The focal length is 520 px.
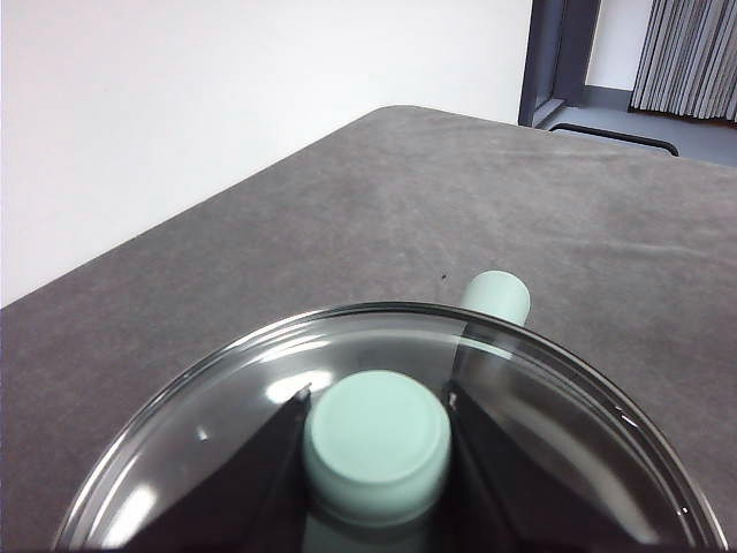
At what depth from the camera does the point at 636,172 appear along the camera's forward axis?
0.606 m

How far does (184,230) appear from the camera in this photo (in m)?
0.520

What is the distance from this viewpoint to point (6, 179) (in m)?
0.404

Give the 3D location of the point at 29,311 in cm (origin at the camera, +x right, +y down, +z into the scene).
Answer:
(-28.2, 2.8, 42.6)

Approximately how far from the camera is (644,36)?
108.69 inches

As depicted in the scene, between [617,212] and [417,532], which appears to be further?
[617,212]

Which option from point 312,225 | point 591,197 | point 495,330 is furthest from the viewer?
point 591,197

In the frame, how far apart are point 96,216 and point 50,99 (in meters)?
0.105

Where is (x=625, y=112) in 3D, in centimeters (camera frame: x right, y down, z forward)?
(138.9, -92.0, 293.7)

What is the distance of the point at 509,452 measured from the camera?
3.48 inches

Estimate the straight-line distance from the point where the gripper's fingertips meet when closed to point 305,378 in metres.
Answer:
0.061

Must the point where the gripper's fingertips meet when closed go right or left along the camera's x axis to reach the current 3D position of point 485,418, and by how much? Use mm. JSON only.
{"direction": "right", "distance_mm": 20}

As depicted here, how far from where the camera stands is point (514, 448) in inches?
3.54

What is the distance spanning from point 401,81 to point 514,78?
0.519 meters

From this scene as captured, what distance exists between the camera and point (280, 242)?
499 mm

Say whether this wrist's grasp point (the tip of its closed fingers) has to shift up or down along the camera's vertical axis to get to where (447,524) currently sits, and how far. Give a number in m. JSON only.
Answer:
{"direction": "down", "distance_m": 0.017}

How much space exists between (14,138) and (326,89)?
1.245ft

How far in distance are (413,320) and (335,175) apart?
44.9 centimetres

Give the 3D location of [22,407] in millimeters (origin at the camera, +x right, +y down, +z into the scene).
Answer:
(-234, 86, 346)

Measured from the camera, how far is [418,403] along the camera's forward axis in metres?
0.108

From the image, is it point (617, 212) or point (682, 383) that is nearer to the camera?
point (682, 383)

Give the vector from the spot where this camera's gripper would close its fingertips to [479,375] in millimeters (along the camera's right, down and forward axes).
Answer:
(33, 3, 52)

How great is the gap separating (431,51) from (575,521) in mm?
905

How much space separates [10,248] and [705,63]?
3.142m

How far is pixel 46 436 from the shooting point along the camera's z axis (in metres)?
0.327

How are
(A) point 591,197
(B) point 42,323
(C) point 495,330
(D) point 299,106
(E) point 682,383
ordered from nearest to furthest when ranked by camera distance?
(C) point 495,330 → (E) point 682,383 → (B) point 42,323 → (A) point 591,197 → (D) point 299,106

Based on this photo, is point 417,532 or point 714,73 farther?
point 714,73
